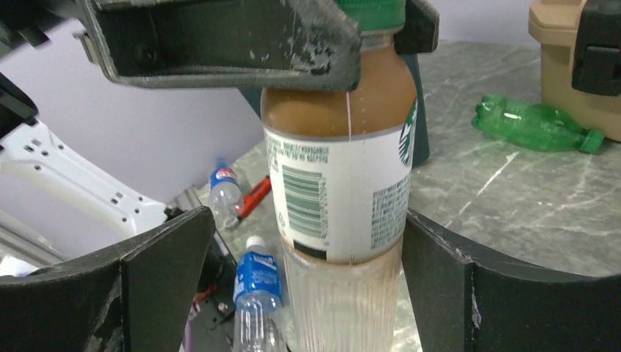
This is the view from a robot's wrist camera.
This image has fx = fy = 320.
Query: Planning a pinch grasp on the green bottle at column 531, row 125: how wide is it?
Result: 0.064 m
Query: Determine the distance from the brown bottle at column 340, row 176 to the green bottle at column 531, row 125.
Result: 0.467 m
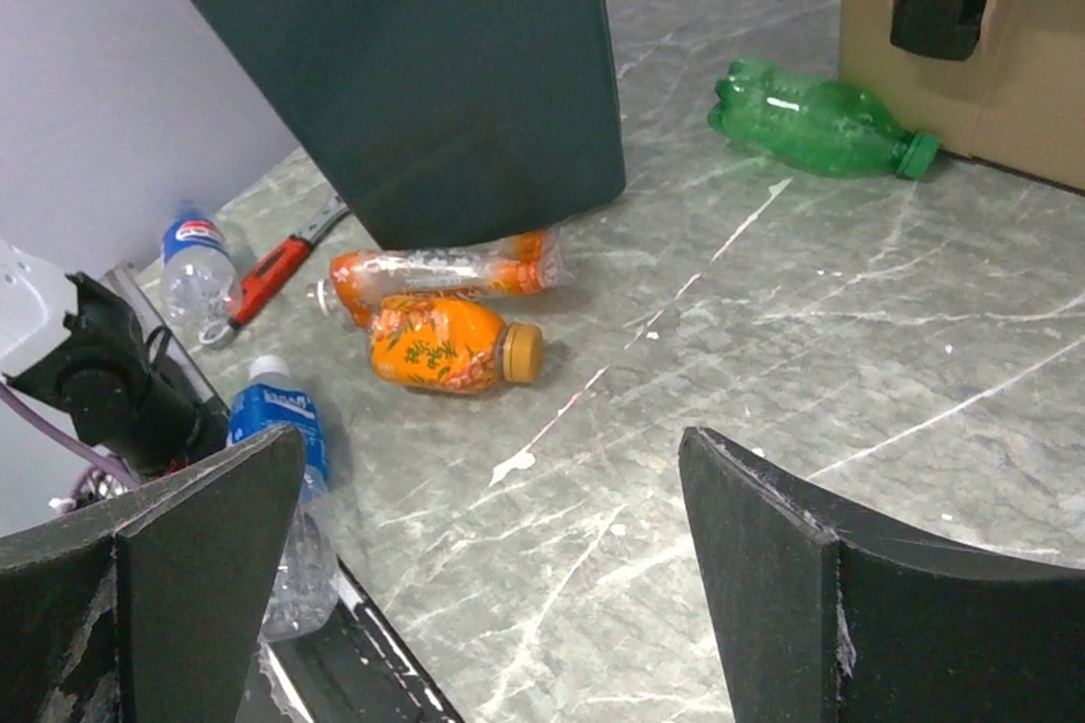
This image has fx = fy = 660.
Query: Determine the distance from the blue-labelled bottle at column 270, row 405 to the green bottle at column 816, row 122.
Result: 0.437 m
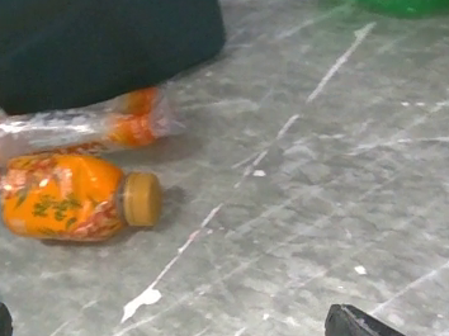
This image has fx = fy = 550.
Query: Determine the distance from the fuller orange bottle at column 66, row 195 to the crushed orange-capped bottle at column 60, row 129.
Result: 0.059 m
